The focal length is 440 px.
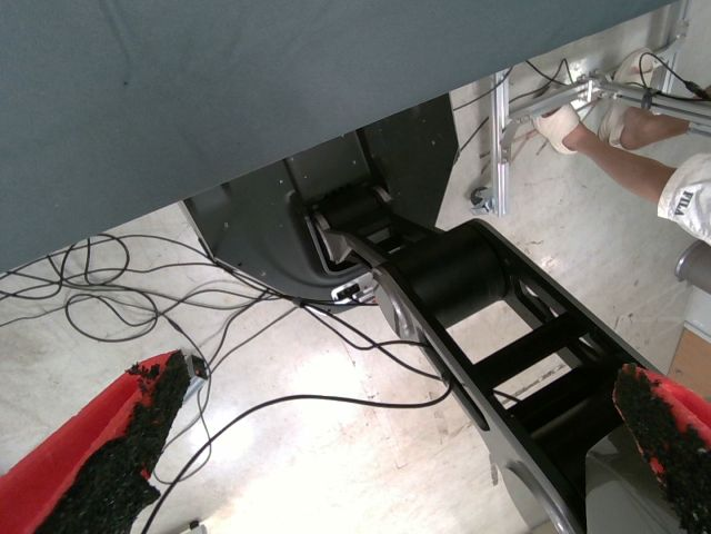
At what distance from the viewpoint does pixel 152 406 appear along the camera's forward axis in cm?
8.1

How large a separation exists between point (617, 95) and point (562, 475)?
122.2 centimetres

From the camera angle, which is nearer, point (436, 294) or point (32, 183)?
point (32, 183)

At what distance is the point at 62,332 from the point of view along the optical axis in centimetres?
115.0

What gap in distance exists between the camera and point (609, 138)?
146.6 cm

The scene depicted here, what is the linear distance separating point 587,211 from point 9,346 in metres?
2.04

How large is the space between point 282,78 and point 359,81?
0.05m

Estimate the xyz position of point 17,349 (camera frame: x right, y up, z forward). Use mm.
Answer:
(-904, -202, 1123)

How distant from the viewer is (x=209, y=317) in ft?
4.21

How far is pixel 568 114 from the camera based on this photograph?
1416mm

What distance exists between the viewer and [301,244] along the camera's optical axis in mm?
998

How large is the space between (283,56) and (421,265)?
14.90 inches

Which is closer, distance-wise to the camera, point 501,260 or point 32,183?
point 32,183

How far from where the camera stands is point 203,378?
1365 mm

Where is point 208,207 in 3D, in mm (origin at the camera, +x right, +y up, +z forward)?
(-312, 132, 874)

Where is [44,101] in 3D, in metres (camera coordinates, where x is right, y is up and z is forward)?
(-0.151, 0.081, 0.204)

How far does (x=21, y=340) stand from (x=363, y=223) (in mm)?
958

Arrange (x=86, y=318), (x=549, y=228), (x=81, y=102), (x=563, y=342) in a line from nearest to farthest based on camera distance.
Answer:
(x=81, y=102), (x=563, y=342), (x=86, y=318), (x=549, y=228)

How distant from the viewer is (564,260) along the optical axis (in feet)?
6.31

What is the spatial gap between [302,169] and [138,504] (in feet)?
2.90

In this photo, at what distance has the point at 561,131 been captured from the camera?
1.46m

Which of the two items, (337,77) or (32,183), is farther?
(337,77)

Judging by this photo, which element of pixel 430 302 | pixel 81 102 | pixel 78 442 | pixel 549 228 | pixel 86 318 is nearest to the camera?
pixel 78 442
